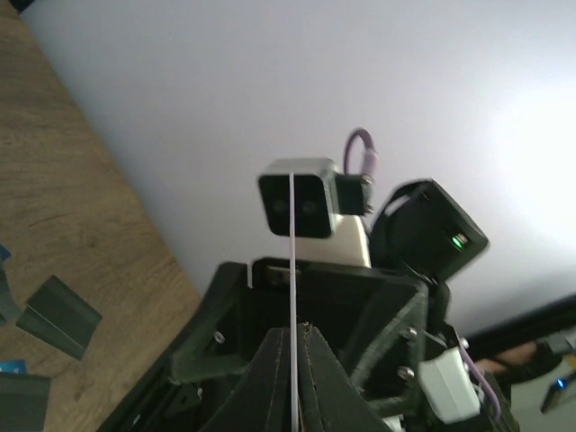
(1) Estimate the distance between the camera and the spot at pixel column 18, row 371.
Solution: Roughly 356 millimeters.
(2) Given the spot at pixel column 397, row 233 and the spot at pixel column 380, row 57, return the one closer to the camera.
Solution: The spot at pixel column 397, row 233.
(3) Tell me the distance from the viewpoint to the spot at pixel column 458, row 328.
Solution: Roughly 706 millimeters.
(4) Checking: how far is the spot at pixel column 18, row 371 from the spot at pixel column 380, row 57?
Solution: Roughly 668 millimeters.
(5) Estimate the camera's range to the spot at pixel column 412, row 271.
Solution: Roughly 258 millimeters.
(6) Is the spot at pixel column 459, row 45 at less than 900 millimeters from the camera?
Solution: Yep.
